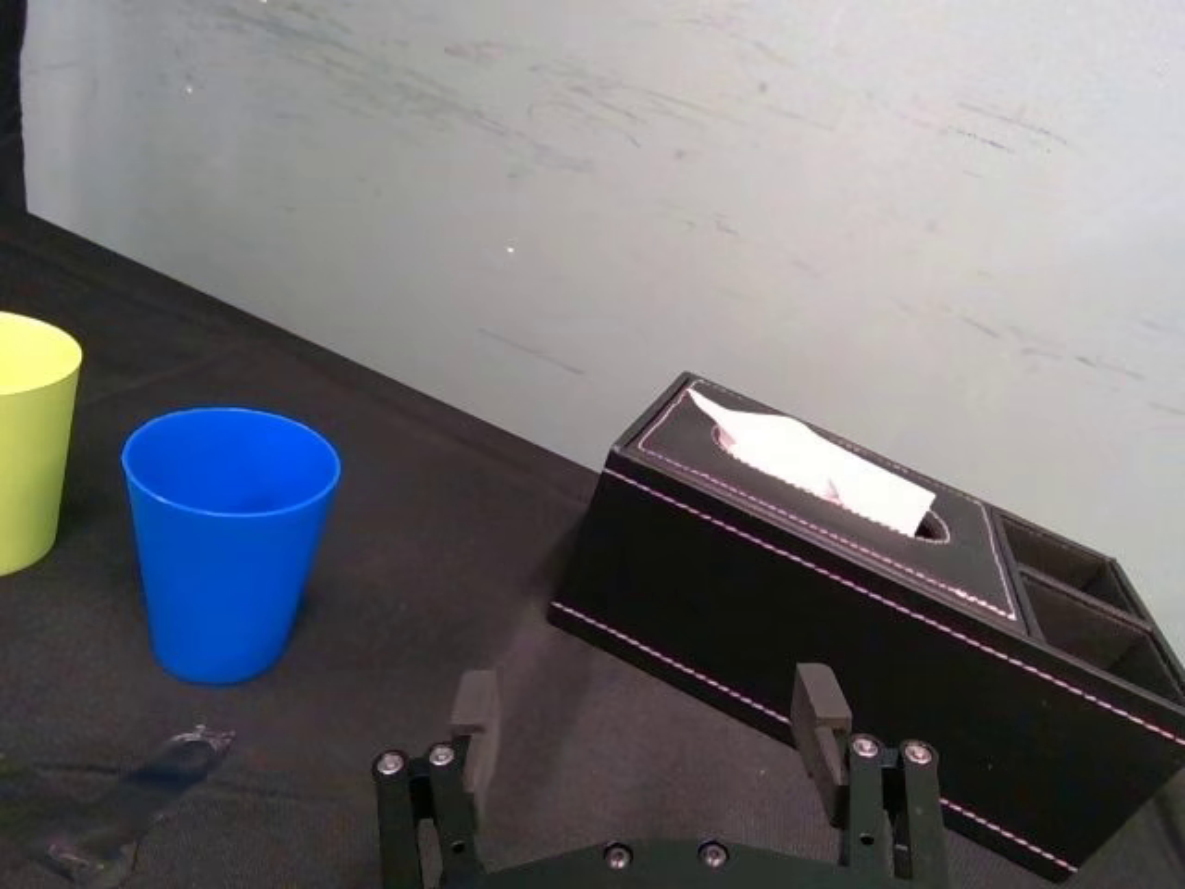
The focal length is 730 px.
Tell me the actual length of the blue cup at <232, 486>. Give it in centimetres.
9.5 cm
